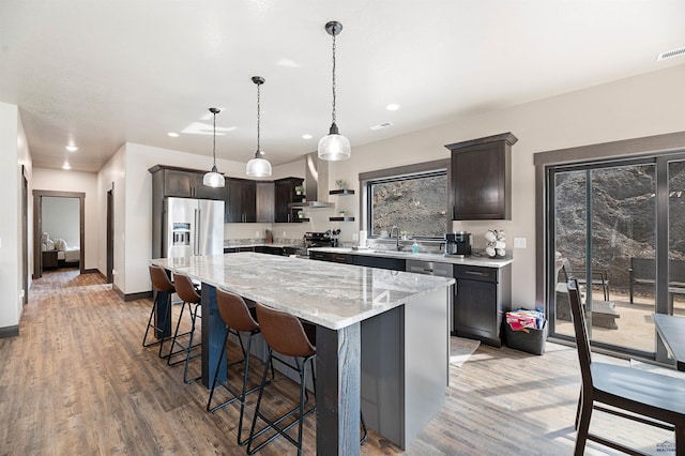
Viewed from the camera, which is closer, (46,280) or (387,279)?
(387,279)

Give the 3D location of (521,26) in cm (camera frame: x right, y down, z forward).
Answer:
(127, -142, 219)

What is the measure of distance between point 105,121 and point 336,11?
12.3 feet

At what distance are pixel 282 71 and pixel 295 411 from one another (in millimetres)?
2783

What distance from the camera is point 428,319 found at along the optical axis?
202 cm

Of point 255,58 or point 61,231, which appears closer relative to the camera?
point 255,58

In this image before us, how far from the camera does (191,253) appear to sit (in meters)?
5.23

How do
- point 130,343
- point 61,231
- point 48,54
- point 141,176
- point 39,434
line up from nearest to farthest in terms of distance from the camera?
point 39,434 < point 48,54 < point 130,343 < point 141,176 < point 61,231

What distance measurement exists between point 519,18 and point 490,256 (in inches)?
94.5

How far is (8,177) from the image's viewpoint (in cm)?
356

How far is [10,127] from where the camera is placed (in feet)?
11.7

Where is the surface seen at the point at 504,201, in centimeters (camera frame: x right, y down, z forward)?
(180, -29, 345)

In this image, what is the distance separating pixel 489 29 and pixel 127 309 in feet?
18.9

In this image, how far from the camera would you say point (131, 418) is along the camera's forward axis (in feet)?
6.93

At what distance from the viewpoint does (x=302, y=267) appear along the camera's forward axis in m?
2.88

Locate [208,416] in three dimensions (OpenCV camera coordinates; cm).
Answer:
(-92, 129, 212)

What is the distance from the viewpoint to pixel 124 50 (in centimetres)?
249

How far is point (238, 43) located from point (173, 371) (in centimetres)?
282

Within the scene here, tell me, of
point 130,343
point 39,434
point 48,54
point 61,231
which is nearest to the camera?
point 39,434

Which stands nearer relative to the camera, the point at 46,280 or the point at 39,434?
the point at 39,434

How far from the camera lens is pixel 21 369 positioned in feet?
9.18

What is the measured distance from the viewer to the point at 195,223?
531 cm

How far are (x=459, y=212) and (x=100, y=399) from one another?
3.84m
